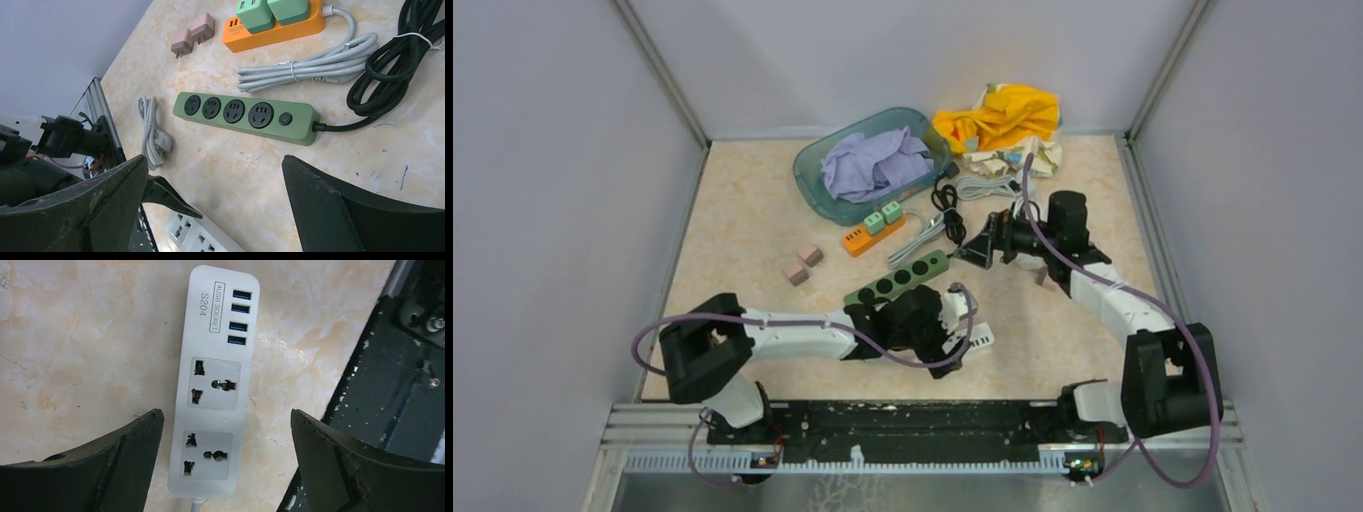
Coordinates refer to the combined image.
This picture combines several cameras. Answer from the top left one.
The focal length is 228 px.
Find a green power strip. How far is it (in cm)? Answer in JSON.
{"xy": [246, 115], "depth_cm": 31.1}
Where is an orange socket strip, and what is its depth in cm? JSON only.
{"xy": [278, 32], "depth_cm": 32.8}
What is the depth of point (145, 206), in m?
0.43
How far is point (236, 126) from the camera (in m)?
0.32
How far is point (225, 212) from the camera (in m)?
0.32
